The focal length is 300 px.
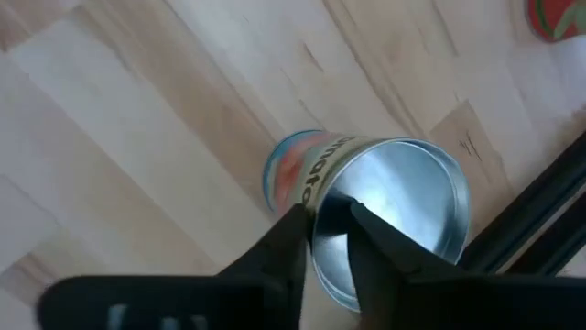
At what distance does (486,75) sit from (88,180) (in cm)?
27.8

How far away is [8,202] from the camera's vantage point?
0.155 metres

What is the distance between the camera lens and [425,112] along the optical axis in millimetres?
214

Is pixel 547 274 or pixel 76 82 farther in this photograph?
pixel 547 274

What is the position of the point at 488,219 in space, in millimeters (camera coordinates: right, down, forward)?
(164, 44, 247)

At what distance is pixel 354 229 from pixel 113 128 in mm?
144

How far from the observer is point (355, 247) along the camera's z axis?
8.9 cm

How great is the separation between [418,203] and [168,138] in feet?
0.449

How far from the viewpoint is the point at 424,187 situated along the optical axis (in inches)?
4.46

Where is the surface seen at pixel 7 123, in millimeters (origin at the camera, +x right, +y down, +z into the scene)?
(-145, -22, 149)

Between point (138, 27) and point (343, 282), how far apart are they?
16.3 centimetres

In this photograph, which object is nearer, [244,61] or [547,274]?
[244,61]

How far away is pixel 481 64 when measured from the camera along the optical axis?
0.220 m

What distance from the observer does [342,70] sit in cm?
19.2

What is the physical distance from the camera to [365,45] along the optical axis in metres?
0.194

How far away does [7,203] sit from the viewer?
0.154 m

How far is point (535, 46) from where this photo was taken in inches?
9.07

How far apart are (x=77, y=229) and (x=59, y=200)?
0.061 feet

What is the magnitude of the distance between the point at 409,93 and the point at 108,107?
19.0 cm

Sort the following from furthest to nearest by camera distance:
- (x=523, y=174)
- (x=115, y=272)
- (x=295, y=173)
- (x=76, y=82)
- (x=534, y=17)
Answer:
(x=523, y=174) > (x=534, y=17) > (x=115, y=272) > (x=76, y=82) > (x=295, y=173)

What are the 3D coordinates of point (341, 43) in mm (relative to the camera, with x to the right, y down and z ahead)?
(31, -79, 189)

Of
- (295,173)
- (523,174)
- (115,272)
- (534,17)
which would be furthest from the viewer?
(523,174)

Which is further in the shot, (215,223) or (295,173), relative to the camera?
(215,223)
